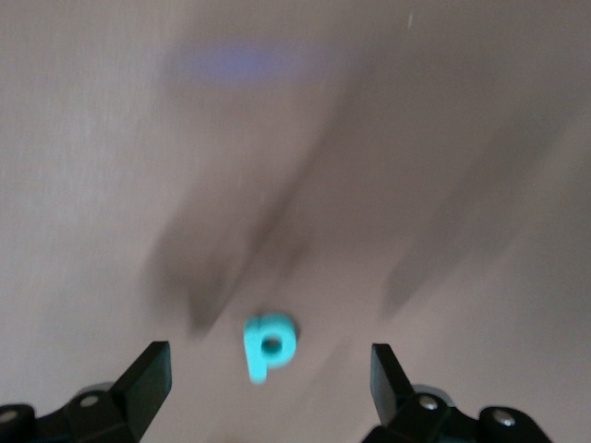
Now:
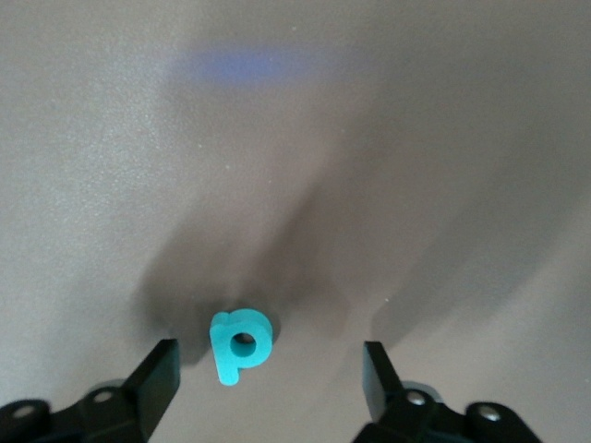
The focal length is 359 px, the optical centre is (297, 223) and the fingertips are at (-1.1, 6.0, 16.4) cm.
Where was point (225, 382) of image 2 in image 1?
[255, 381]
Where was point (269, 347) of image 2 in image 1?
[293, 347]
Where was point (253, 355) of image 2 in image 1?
[279, 355]
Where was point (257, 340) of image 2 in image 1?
[283, 343]
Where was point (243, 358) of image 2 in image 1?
[271, 358]
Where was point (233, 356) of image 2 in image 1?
[262, 358]
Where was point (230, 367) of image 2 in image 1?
[260, 367]
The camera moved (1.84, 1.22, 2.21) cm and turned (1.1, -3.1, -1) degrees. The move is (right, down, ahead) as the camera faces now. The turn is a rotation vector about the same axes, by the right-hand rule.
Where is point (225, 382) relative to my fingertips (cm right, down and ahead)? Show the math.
Same point in image 1: (255, 381)
Lens distortion: small
With the camera's turn undone = (255, 381) rotated by (-1.1, 3.1, 1) degrees = (271, 388)
Parallax in x = 271 - 225 = 46 px
Pixels from centre = 271 - 297 = -26 px
Depth = (focal length × move right - pixels from centre × move ahead) / parallax = (359 × 1.84 - (-26) × 2.21) / 46 = (660.56 - (-57.46)) / 46 = 718.02 / 46 = 15.6 cm
Right of the camera = (x - centre x) × depth / focal length = (225 - 297) × 15.6 / 359 = -3.1 cm
Down from the camera = (y - centre y) × depth / focal length = (382 - 223) × 15.6 / 359 = 6.9 cm
Offset = (right, down, depth) - fingertips = (-3.1, 6.9, 15.6) - (-1.1, 6.0, 16.4) = (-2.0, 0.9, -0.8) cm
Is that point where the fingertips would close? maybe
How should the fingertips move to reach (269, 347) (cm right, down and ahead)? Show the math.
Same point in image 1: (293, 347)
Lens distortion: small
With the camera's turn undone = (293, 347) rotated by (-1.1, 3.1, 1) degrees = (310, 355)
Parallax in x = 310 - 269 = 41 px
Pixels from centre = 310 - 297 = 13 px
Depth = (focal length × move right - pixels from centre × move ahead) / parallax = (359 × 1.84 - 13 × 2.21) / 41 = (660.56 - 28.73) / 41 = 631.83 / 41 = 15.4 cm
Right of the camera = (x - centre x) × depth / focal length = (269 - 297) × 15.4 / 359 = -1.2 cm
Down from the camera = (y - centre y) × depth / focal length = (347 - 223) × 15.4 / 359 = 5.3 cm
Offset = (right, down, depth) - fingertips = (-1.2, 5.3, 15.4) - (-1.1, 6.0, 16.4) = (-0.1, -0.7, -1.0) cm
Is that point where the fingertips would close? yes
